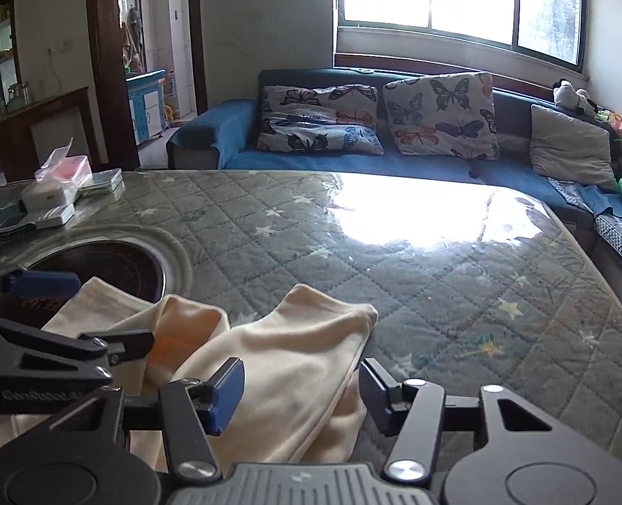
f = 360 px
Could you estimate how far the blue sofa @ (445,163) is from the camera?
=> Approximately 1.571 m.
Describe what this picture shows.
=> Black gripper jaws with blue tips are in front of a cream cloth on a covered table, with a living room in the background.
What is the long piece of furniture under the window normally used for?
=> It is normally used for sitting or lounging on.
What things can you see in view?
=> I can see a gripper, a cream cloth, a table with a quilted-pattern cover, tissues, a blue sofa, cushions, a window and a doorway.
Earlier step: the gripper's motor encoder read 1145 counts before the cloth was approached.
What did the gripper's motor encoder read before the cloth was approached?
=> 1145 counts
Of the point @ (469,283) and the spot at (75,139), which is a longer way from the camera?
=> The spot at (75,139).
